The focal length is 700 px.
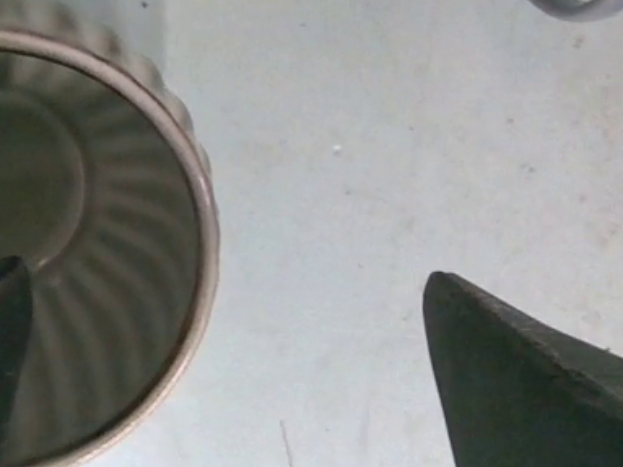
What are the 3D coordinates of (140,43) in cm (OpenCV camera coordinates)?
(-5.0, -5.5, 19.7)

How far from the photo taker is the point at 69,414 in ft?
0.49

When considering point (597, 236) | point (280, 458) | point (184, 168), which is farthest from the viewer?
point (597, 236)

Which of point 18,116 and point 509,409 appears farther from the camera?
point 18,116

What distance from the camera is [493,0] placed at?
9.96 inches

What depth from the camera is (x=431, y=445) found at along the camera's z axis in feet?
0.95

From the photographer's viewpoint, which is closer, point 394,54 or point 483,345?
point 483,345

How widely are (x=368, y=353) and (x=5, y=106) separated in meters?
0.15

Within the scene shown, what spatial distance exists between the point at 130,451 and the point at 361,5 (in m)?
0.16

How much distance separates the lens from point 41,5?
0.18 meters

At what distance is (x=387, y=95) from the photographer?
0.24 metres

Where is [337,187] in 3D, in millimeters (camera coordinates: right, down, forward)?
(8, -16, 240)

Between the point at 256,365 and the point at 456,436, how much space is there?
4.59 inches

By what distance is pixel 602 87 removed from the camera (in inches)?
11.30

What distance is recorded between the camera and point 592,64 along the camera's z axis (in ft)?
0.93

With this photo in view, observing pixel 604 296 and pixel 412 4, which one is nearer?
pixel 412 4

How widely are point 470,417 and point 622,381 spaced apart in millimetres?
37

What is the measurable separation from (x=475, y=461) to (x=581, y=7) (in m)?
0.13

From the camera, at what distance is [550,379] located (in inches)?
3.77

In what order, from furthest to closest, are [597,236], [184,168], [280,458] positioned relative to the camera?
[597,236]
[280,458]
[184,168]

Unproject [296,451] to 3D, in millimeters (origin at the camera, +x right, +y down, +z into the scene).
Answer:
(-6, 79, 259)

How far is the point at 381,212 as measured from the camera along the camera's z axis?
25.1 centimetres

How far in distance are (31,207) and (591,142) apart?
21.7 centimetres
